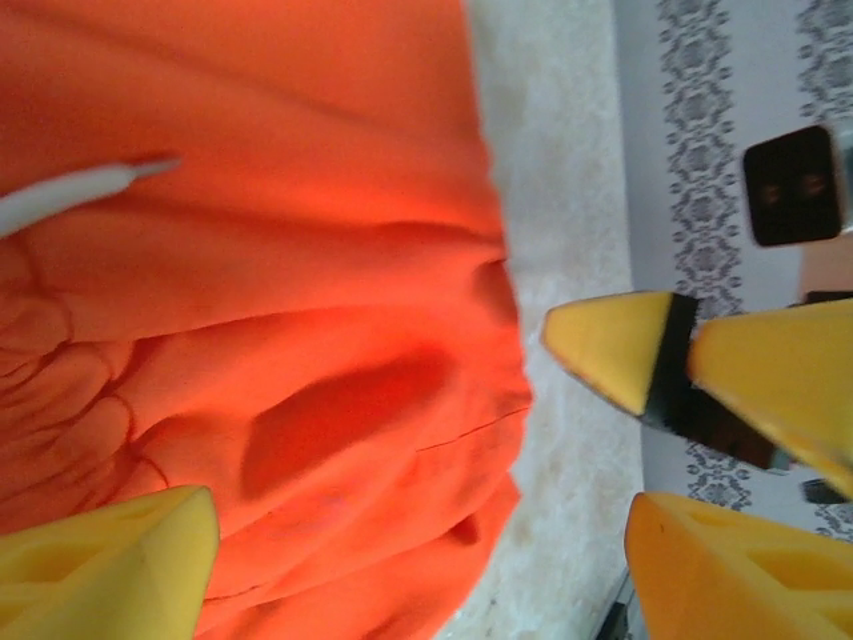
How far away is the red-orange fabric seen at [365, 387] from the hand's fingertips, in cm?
9.4 cm
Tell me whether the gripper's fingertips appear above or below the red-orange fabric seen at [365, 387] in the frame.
below
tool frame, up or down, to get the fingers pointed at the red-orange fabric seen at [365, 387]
down
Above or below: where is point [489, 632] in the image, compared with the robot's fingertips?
below
